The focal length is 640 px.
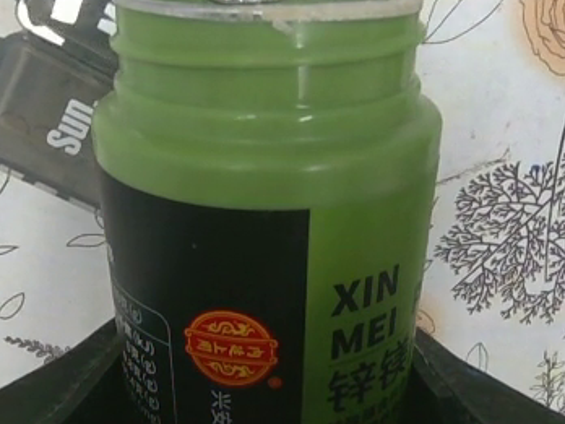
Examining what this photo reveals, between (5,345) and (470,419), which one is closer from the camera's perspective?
(470,419)

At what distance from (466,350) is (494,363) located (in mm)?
11

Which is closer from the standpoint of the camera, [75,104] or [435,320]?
[75,104]

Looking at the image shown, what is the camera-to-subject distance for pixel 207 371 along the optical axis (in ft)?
0.276

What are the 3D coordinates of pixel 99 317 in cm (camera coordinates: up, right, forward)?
(-2.9, -5.0, 17.2)

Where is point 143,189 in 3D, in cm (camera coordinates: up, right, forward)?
(0.3, -1.7, 7.8)

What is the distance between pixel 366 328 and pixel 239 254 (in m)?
0.021

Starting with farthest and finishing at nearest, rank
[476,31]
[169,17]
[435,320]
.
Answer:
[435,320] → [476,31] → [169,17]

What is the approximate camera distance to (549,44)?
6.37 inches

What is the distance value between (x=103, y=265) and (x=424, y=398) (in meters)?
0.100

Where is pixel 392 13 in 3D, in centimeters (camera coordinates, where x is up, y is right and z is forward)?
(2.2, 1.2, 7.3)

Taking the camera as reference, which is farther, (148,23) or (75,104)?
(75,104)

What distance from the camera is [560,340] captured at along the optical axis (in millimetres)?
196

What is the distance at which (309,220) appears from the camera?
74 mm

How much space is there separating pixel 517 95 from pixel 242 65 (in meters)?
0.116

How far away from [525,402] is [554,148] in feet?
0.336

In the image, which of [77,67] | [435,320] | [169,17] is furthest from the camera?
[435,320]

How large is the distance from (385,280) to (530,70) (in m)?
0.104

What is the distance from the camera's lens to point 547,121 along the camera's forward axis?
16.9cm

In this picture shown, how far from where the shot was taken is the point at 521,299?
0.619 feet

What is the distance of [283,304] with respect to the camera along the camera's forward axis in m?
0.079

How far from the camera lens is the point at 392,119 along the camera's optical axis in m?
0.078

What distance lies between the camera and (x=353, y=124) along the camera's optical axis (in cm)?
7.4
